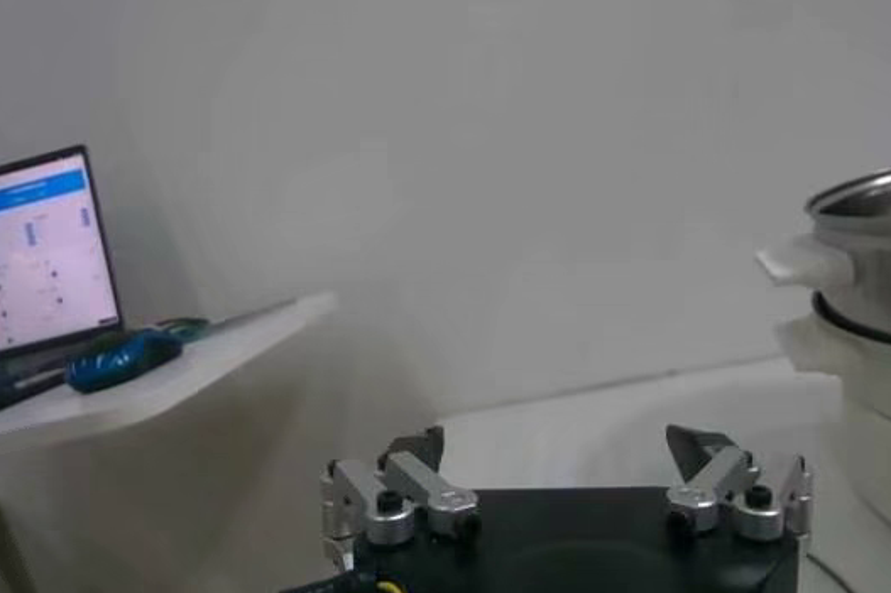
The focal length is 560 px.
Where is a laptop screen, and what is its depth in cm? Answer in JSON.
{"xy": [49, 245], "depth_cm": 69.9}
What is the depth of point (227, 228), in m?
0.763
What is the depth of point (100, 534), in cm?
93.8
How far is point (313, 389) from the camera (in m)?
0.804
